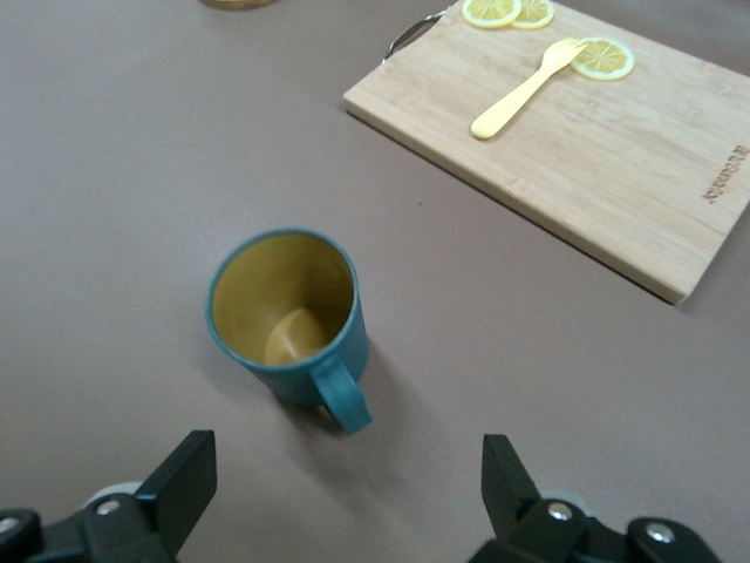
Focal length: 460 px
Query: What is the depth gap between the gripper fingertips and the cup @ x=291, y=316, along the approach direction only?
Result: approximately 16 centimeters
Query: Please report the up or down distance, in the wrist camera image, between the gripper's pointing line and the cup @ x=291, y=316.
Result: up by 3 centimeters
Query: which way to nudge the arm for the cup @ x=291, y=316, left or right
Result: left
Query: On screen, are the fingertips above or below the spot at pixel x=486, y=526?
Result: above
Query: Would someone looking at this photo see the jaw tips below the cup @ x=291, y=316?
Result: yes
